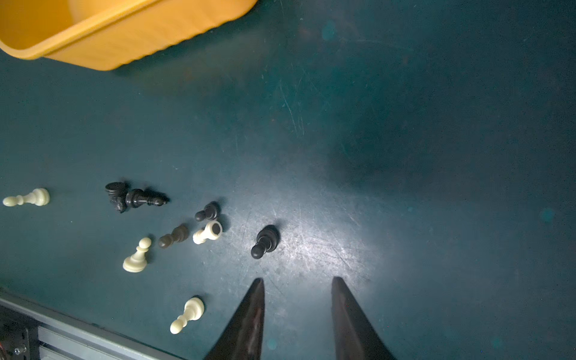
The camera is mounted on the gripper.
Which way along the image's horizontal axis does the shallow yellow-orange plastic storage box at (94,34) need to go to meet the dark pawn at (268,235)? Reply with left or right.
right
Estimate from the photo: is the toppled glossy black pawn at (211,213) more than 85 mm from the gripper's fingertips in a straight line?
Yep
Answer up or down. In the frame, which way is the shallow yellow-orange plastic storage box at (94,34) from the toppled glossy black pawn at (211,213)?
up
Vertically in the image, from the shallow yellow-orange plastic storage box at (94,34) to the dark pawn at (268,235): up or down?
down
